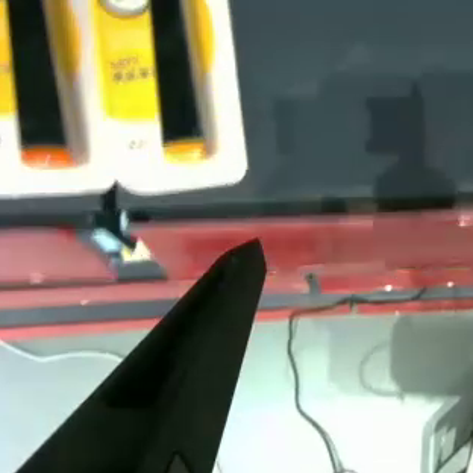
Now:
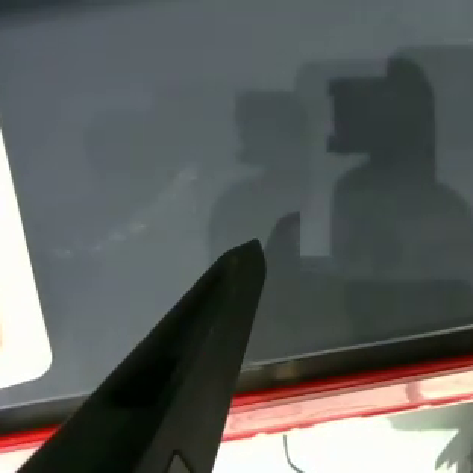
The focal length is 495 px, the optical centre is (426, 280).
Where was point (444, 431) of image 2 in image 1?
[449, 396]
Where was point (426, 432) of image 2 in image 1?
[432, 400]
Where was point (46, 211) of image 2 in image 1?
[251, 62]
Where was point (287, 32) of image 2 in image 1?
out of view
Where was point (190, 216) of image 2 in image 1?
[352, 78]
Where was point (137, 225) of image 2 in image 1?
[314, 80]
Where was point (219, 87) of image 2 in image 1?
out of view
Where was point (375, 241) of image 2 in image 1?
out of view
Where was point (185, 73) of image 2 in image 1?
out of view
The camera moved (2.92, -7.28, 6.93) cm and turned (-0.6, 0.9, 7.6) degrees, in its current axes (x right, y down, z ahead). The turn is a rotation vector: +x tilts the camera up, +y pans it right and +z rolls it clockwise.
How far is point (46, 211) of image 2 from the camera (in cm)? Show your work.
Same point in image 1: (251, 62)
Lens distortion: too large to triangulate
Estimated depth ~ 16.9 cm
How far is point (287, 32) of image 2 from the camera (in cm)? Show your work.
Same point in image 1: out of view, so can't triangulate
Estimated depth ~ 17.6 cm
